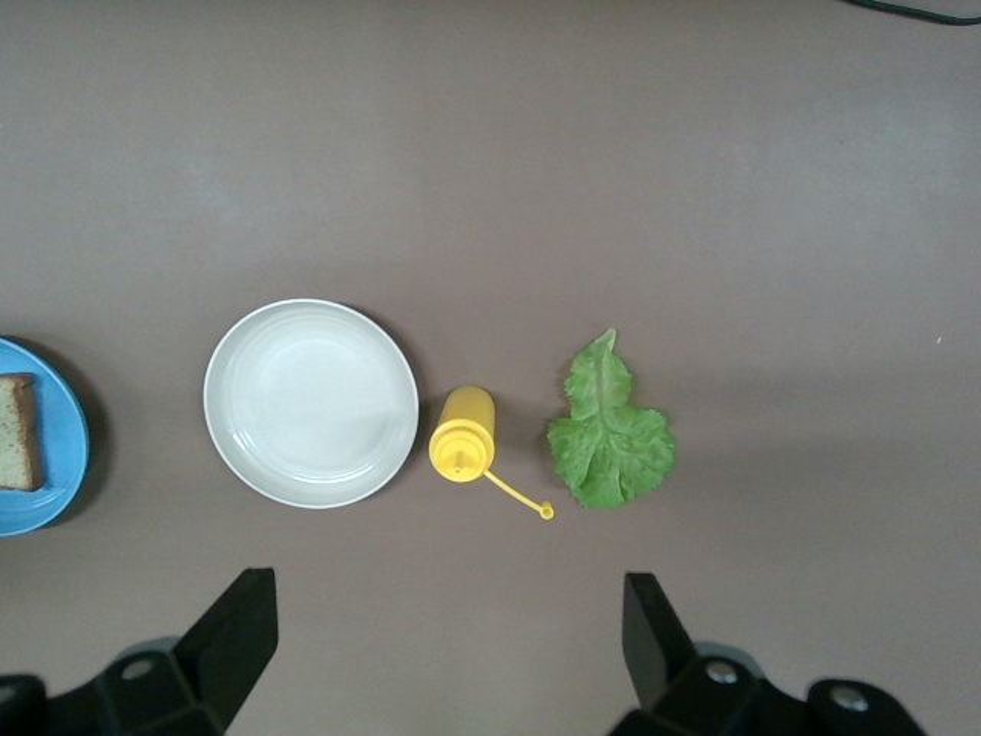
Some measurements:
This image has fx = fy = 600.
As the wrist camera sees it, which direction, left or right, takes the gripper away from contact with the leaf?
left

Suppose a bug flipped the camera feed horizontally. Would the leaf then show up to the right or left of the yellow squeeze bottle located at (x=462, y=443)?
left

